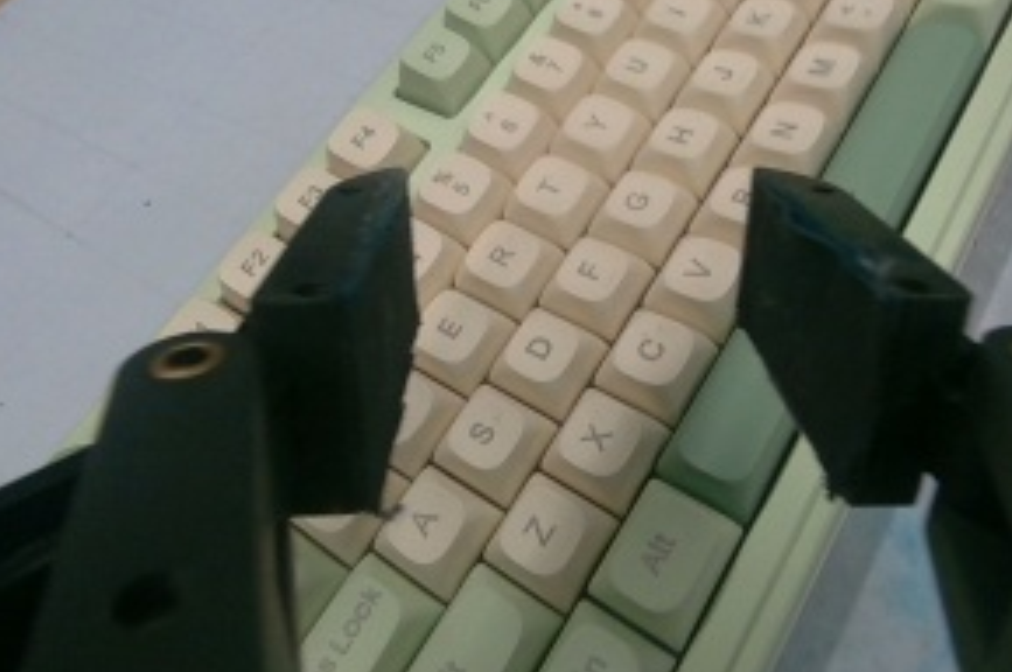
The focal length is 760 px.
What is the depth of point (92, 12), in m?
0.312
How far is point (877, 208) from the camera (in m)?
0.144
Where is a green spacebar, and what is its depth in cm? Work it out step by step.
Position in the image: (880, 162)
Edges: (871, 93), (948, 134)
Size in pixels = sqrt((948 - 871)^2 + (134 - 93)^2) = 87 px
Physical size: about 1.7 cm
Depth = focal length * physical size / size in pixels = 760 * 1.7 / 87 = 14.9 cm
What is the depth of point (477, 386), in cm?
14.9
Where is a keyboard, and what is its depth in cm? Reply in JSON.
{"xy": [723, 15], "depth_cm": 18.2}
